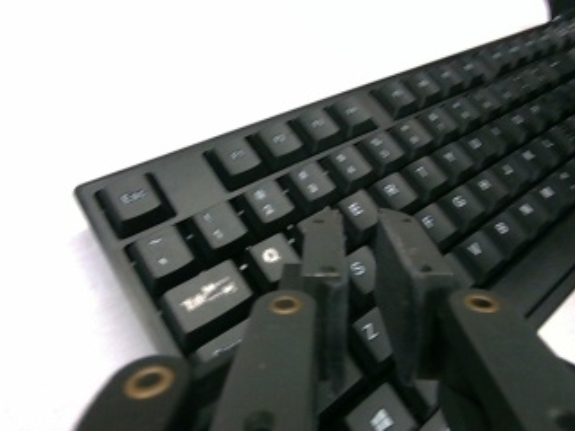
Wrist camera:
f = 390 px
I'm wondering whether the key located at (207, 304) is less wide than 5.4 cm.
Yes.
